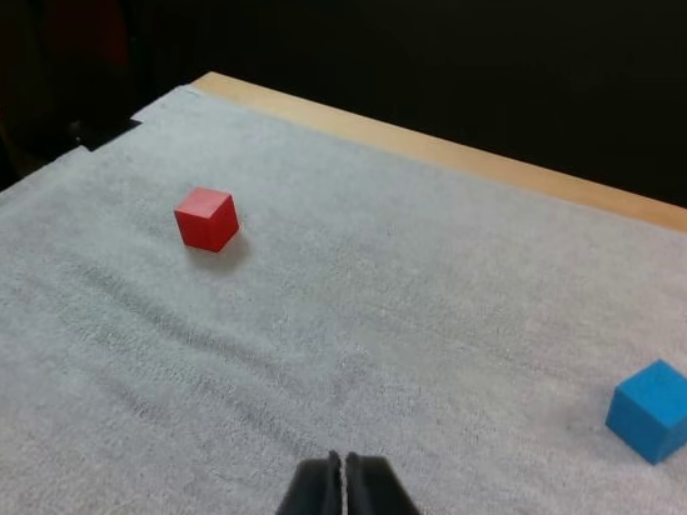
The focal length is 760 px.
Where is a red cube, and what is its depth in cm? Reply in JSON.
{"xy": [208, 219], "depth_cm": 65.8}
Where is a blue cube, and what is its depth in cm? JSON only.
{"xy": [655, 411], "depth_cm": 45.8}
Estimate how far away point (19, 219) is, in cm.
75.6
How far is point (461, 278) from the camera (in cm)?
62.1
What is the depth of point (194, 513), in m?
0.489
